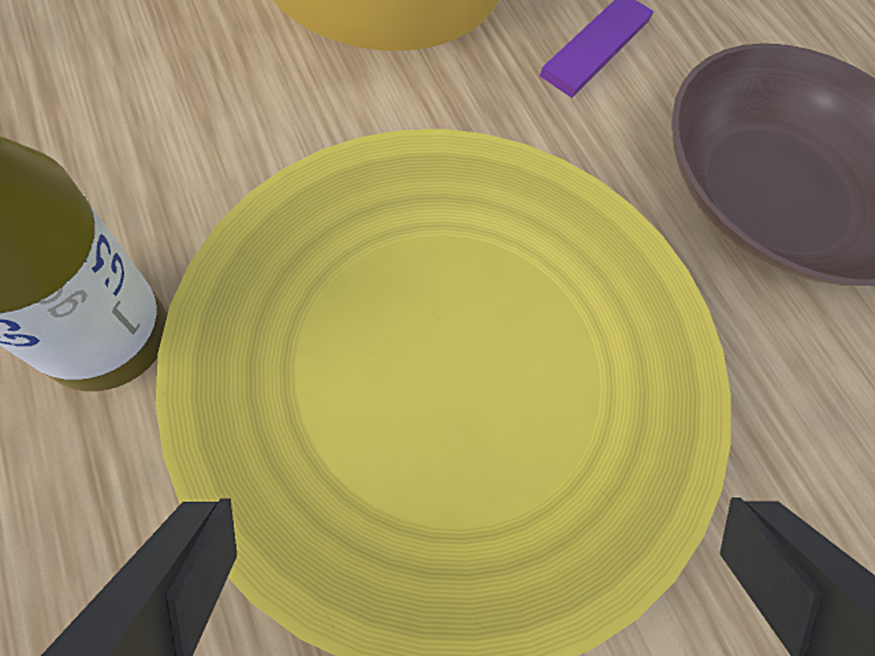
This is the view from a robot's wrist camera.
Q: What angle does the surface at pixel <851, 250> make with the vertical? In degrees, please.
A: 62
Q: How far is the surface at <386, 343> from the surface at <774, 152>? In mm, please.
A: 233
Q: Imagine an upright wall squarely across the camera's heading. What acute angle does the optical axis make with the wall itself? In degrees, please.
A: 24
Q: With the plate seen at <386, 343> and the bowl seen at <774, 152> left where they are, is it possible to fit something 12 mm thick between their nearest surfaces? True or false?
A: True.
